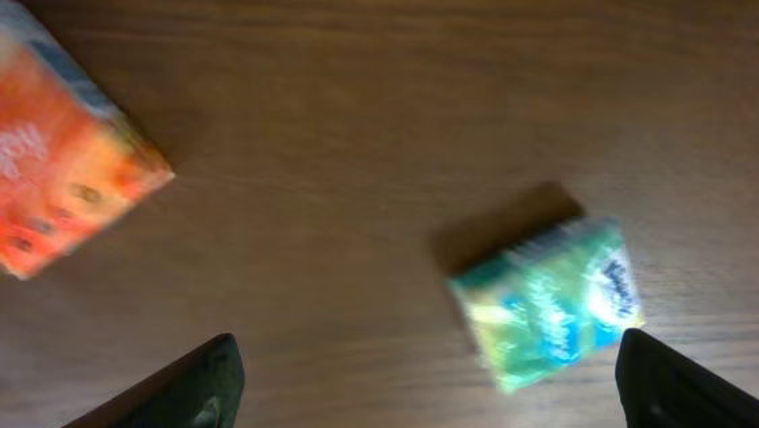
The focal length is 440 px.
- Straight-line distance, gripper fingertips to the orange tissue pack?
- 12.7 centimeters
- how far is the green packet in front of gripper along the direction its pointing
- 7.6 centimeters
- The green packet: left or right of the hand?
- right
